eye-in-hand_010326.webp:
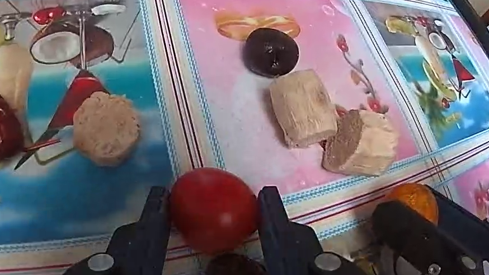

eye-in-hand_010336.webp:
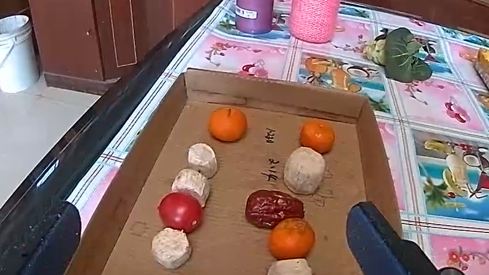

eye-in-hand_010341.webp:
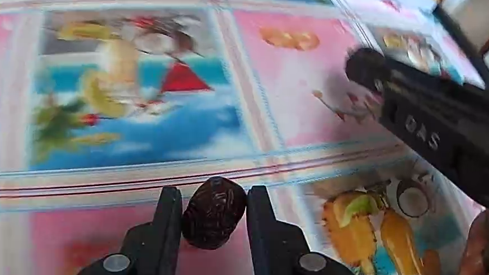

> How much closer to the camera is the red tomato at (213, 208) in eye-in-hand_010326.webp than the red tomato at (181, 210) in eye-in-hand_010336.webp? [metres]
0.128m.
